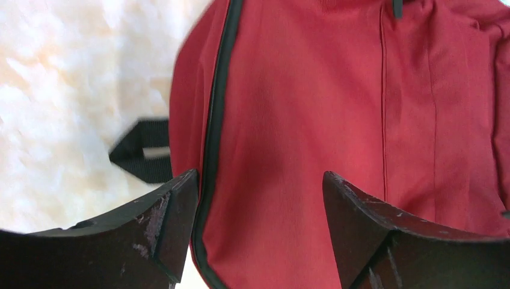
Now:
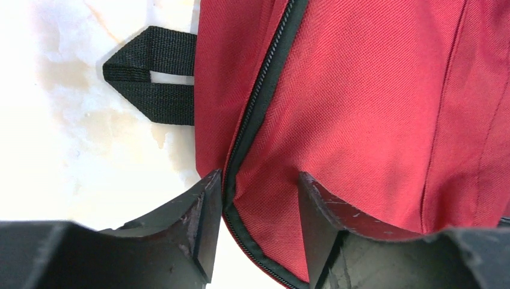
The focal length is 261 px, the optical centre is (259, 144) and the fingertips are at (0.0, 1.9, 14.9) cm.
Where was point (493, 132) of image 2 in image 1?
[438, 155]
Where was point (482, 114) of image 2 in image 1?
[423, 142]
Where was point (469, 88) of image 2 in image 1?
[404, 123]
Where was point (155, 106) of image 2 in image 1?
[148, 172]
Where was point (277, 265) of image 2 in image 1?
out of view
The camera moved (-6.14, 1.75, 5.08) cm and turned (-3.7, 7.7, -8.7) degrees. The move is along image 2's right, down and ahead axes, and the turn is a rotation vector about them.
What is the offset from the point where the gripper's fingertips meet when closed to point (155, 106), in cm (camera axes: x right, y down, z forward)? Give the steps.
Same point in image 1: (148, 172)
Lens distortion: small
Without the rotation = (148, 172) rotated by (3.7, -7.7, 8.7) degrees = (102, 135)
Shift in x = 102 - 155 = -53 px
Pixels from centre = 102 - 259 = -157 px
Depth = (focal length · move right - pixels from centre · move ahead) / shift = (261 · (-6.14) - (-157) · 5.08) / (-53) = (-1602.54 - (-797.56)) / (-53) = -804.98 / (-53) = 15.2 cm
Right of the camera = (x - centre x) · depth / focal length = (155 - 259) · 15.2 / 261 = -6.1 cm
Down from the camera = (y - centre y) · depth / focal length = (106 - 144) · 15.2 / 261 = -2.2 cm
From the fingertips = (right, down, depth) - fingertips = (-6.1, -2.2, 15.2) - (0.0, 1.9, 14.9) = (-6.1, -4.1, 0.3) cm
Between the fingers? no
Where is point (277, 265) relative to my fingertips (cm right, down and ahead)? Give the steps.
Same point in image 1: out of view, so can't triangulate
Estimated depth ≈ 15.0 cm
Right of the camera = (x - centre x) · depth / focal length = (277 - 259) · 15.0 / 261 = 1.0 cm
Down from the camera = (y - centre y) · depth / focal length = (265 - 144) · 15.0 / 261 = 7.0 cm
From the fingertips = (right, down, depth) - fingertips = (1.0, 7.0, 15.0) - (0.0, 1.9, 14.9) = (1.0, 5.1, 0.1) cm
Between the fingers? no
